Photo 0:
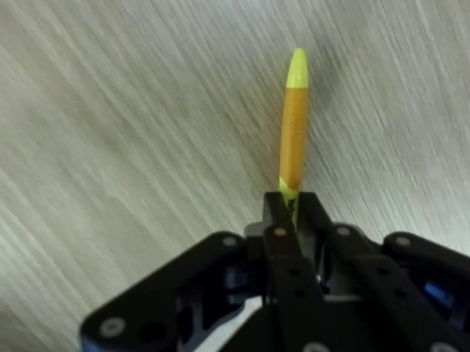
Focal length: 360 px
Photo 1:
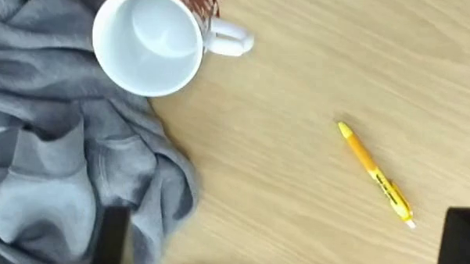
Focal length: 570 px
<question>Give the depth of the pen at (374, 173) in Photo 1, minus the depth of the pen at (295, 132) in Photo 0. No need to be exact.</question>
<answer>42 cm.</answer>
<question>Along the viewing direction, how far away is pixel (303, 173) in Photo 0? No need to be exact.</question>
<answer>~18 cm.</answer>
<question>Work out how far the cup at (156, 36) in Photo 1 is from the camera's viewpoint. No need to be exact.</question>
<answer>~52 cm.</answer>
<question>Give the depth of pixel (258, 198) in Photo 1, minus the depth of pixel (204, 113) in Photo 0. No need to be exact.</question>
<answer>46 cm.</answer>
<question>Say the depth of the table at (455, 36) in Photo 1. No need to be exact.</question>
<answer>~53 cm.</answer>
